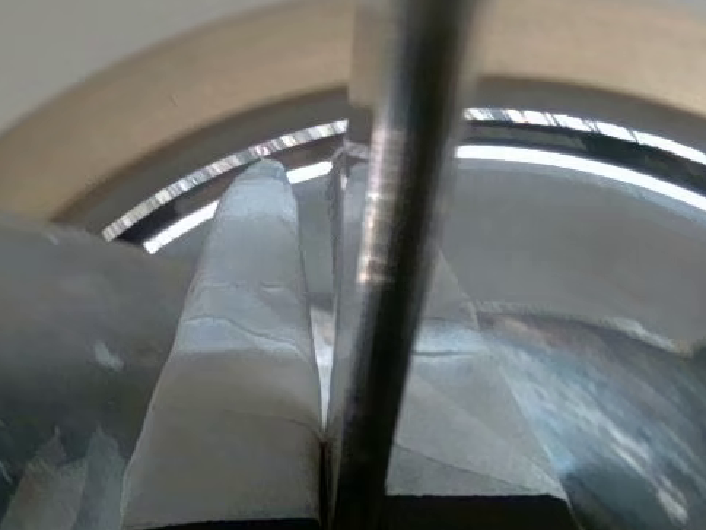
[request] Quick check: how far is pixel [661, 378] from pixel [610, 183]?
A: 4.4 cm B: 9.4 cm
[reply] A
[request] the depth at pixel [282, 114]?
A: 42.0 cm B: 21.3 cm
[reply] B
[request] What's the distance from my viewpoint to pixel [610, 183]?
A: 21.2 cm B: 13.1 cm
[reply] A
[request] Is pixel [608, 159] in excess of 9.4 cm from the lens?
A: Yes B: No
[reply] A
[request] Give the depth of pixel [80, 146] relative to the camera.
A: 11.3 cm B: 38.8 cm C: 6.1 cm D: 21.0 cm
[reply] D
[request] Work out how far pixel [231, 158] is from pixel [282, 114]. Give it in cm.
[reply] 1.6 cm
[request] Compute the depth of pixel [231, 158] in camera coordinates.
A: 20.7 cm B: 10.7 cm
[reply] A
